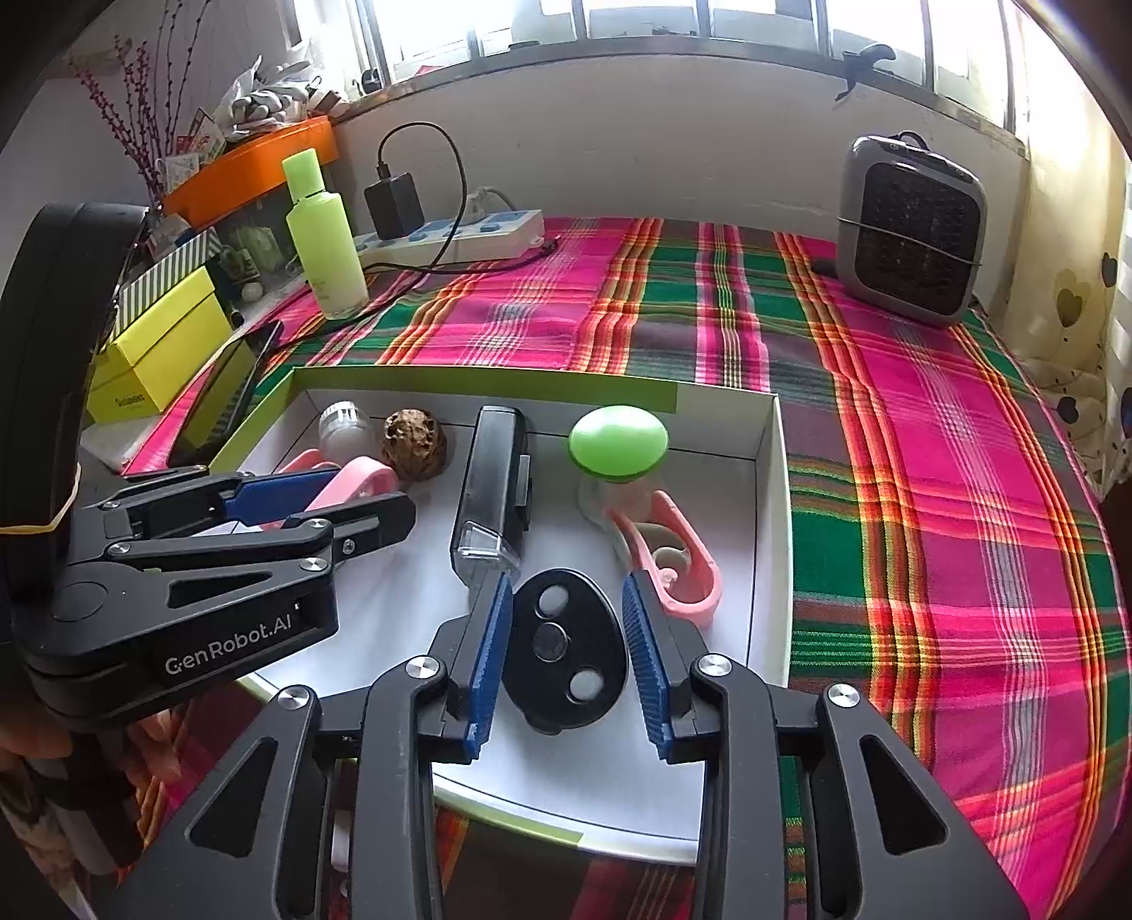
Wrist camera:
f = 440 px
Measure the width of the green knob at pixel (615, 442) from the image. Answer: The green knob at pixel (615, 442): about 0.033 metres.
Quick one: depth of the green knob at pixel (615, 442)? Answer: I'd say 0.142 metres.
